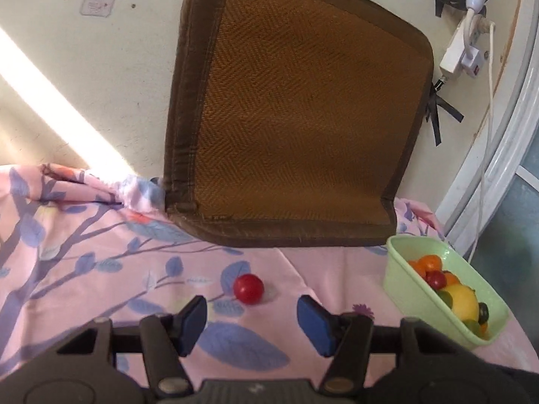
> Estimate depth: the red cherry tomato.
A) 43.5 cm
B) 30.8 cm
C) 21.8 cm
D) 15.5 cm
C)
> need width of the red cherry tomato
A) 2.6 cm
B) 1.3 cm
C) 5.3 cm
A)
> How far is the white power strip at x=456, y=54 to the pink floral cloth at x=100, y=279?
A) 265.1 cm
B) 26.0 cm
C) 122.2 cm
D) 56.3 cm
D)
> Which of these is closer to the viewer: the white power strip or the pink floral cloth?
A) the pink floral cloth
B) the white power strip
A)
